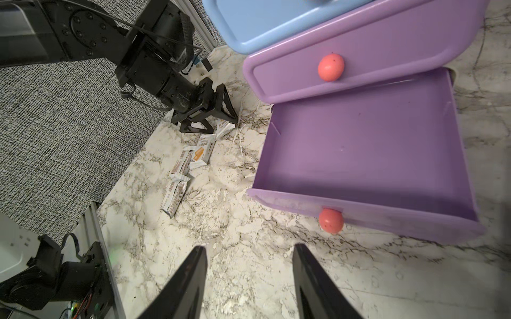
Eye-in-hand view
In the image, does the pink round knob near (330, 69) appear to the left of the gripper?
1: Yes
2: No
2
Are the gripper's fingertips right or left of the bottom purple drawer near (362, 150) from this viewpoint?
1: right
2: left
2
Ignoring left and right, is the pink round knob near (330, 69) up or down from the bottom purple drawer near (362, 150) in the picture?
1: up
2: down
1
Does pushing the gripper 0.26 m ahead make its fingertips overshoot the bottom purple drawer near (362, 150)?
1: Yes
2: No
1
